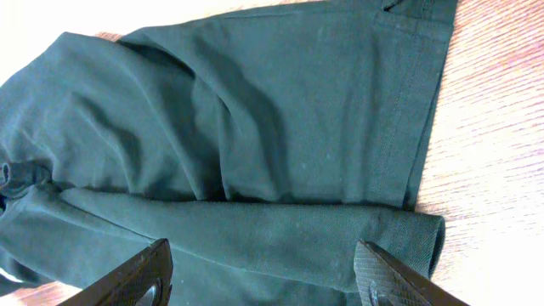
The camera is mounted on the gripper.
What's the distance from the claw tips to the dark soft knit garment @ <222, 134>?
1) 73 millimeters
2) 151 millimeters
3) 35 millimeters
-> 2)
